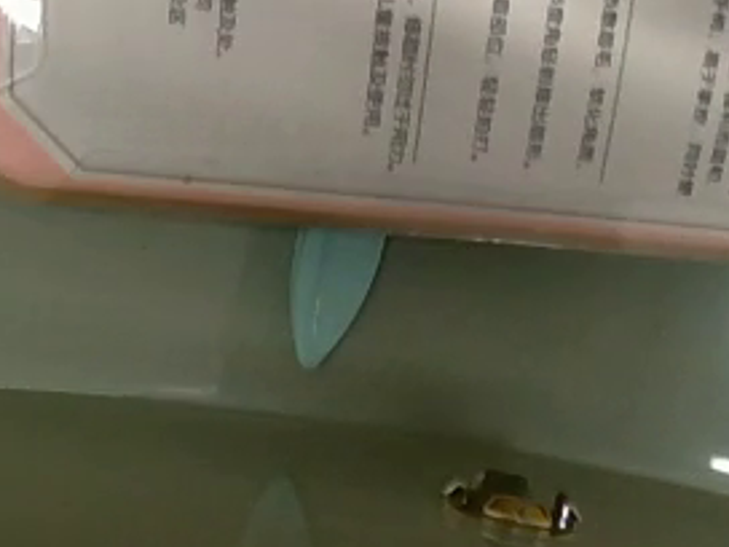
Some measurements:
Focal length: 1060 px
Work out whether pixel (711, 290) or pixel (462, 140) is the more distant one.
pixel (711, 290)
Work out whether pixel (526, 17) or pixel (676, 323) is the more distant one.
pixel (676, 323)
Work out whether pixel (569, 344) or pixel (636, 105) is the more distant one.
pixel (569, 344)
